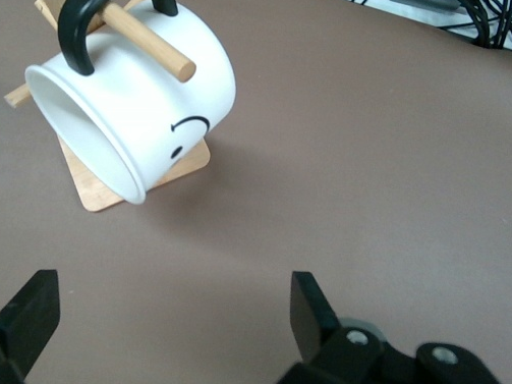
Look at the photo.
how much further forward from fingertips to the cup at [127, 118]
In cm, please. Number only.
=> 3.1
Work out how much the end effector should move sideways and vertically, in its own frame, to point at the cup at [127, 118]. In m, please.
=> 0.024 left; 0.072 up
